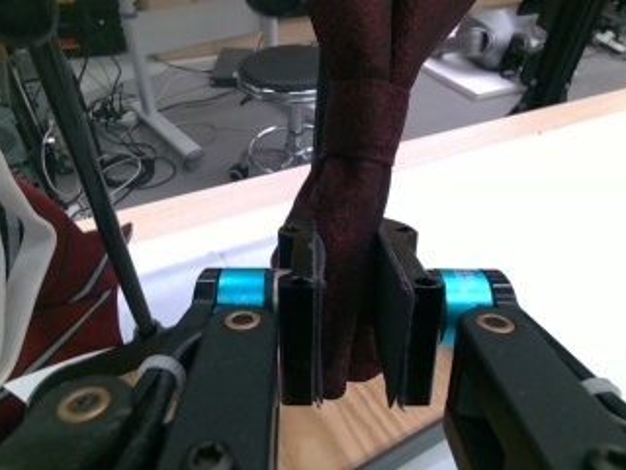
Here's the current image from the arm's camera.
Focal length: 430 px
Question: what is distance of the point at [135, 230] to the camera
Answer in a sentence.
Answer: I'd say 33 centimetres.

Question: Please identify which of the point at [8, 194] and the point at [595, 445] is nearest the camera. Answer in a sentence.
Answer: That's the point at [595, 445].

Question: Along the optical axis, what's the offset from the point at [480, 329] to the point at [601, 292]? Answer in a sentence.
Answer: That's about 20 centimetres.

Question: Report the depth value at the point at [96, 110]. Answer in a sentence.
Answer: It's about 172 centimetres away.

